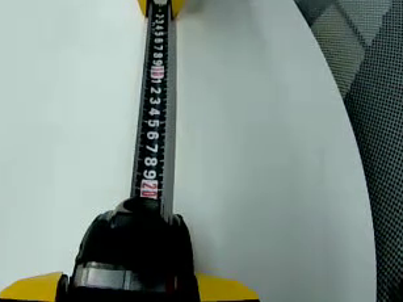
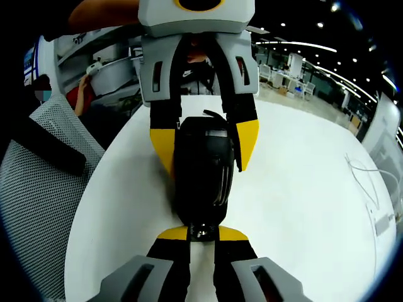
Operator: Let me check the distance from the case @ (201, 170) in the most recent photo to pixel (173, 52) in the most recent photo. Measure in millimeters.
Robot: around 95 millimeters
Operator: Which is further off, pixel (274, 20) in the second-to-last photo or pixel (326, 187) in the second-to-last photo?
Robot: pixel (274, 20) in the second-to-last photo
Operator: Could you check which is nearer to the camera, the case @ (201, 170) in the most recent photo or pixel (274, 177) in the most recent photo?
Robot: the case @ (201, 170) in the most recent photo
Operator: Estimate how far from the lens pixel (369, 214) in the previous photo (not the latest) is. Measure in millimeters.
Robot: around 199 millimeters
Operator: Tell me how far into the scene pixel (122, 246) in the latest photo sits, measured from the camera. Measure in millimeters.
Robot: around 99 millimeters
